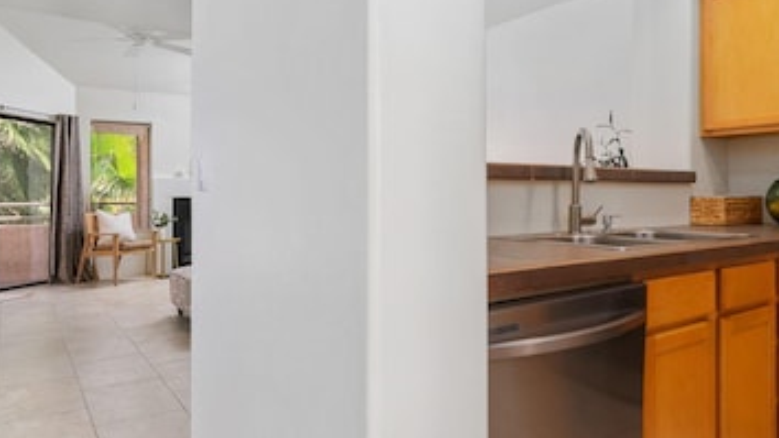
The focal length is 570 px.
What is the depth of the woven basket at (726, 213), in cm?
279.7
